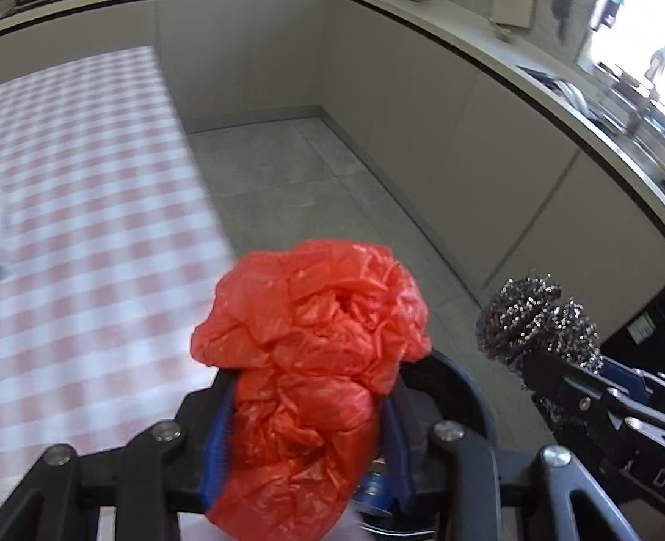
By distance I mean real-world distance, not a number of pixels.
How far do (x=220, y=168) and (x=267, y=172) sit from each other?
22.2 cm

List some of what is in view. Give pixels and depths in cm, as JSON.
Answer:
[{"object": "checked table", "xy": [10, 338], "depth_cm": 15.8}, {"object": "crumpled red plastic bag", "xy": [310, 367], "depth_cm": 8.9}]

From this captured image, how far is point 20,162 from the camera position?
0.811ft

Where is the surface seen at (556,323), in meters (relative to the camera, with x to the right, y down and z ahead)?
(0.100, 0.023, 0.143)

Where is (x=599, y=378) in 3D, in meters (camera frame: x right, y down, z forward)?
(0.106, 0.042, 0.114)

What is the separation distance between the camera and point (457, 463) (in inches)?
2.62

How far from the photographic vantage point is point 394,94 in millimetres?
1434

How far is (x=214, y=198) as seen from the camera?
1.493 m

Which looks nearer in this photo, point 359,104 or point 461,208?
point 461,208

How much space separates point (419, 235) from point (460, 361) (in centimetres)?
59.4

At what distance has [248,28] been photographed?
1427mm

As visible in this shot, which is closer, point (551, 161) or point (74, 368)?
point (74, 368)

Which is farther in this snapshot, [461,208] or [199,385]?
[461,208]

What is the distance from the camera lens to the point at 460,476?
6.3 cm

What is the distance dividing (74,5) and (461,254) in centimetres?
187.9

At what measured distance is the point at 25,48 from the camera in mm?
914

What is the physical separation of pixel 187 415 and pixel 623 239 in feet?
3.619

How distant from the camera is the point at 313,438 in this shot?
8.5 centimetres
